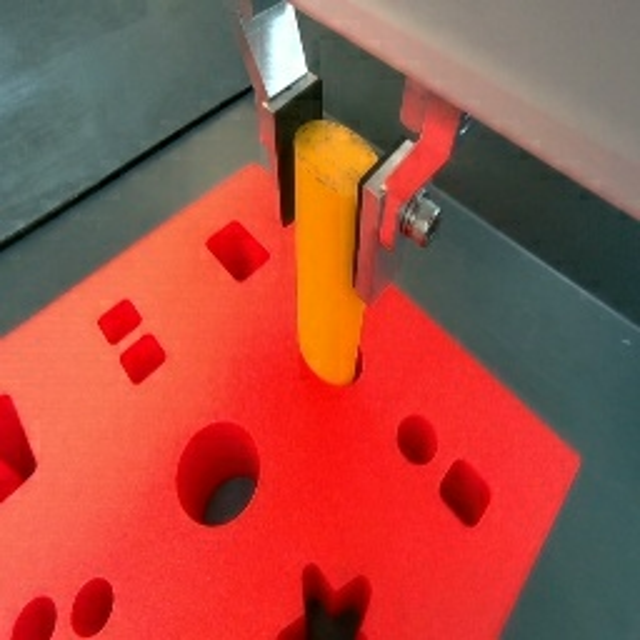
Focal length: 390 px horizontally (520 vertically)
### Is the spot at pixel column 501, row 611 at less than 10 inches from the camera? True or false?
true

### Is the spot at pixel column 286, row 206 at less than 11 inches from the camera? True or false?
true

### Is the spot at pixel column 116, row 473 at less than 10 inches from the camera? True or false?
true

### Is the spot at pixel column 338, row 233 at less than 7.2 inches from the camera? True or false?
true

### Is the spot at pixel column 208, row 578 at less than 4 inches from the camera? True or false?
false

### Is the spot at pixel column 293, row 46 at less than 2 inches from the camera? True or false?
false

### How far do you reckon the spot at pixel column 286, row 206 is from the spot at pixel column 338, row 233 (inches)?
1.1 inches

